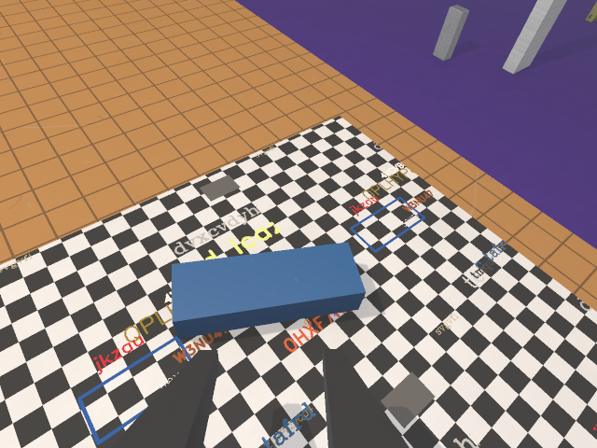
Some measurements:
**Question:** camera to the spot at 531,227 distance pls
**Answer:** 9.6 inches

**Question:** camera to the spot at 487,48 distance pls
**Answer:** 78.3 inches

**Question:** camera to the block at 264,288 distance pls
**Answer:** 7.1 inches

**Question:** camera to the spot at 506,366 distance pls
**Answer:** 7.2 inches

